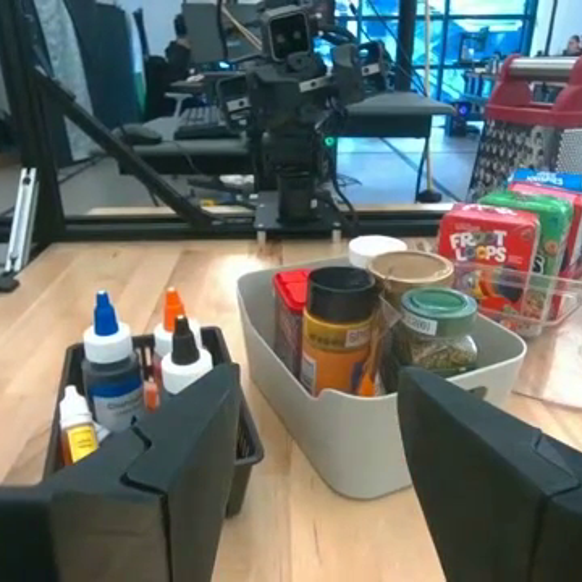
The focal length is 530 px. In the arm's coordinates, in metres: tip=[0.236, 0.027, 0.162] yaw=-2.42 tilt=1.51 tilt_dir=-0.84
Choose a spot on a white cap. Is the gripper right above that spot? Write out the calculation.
White cap: pixel (75, 413)
Spot straight below the gripper: below the picture
Error right in the picture ≈ -0.128 m
Error up in the picture ≈ 0.147 m
Picture right, in the arm's axes = (cos(yaw), sin(yaw)) = (cos(-2.42), sin(-2.42)) = (-0.751, -0.661)
Picture up, in the arm's axes = (-sin(yaw), cos(yaw)) = (0.661, -0.751)
Move = error right · picture right + error up · picture up = -0.128 · (-0.751, -0.661) + 0.147 · (0.661, -0.751) = (0.193, -0.026) m
Goal = tip + move = (0.236, 0.027) + (0.193, -0.026) = (0.429, 0.001) m
Distance to move = √(0.193² + (-0.026)²) = 0.195 m
Lined up (within 0.02 m)? 0.195 ≥ 0.02, so no
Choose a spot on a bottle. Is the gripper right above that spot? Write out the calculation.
Bottle: pixel (113, 382)
Spot straight below the gripper: below the picture
Error right in the picture ≈ -0.111 m
Error up in the picture ≈ 0.167 m
Picture right, in the arm's axes = (cos(yaw), sin(yaw)) = (cos(-2.42), sin(-2.42)) = (-0.751, -0.661)
Picture up, in the arm's axes = (-sin(yaw), cos(yaw)) = (0.661, -0.751)
Move = error right · picture right + error up · picture up = -0.111 · (-0.751, -0.661) + 0.167 · (0.661, -0.751) = (0.194, -0.052) m
Goal = tip + move = (0.236, 0.027) + (0.194, -0.052) = (0.430, -0.025) m
Distance to move = √(0.194² + (-0.052)²) = 0.201 m
Lined up (within 0.02 m)? 0.201 ≥ 0.02, so no
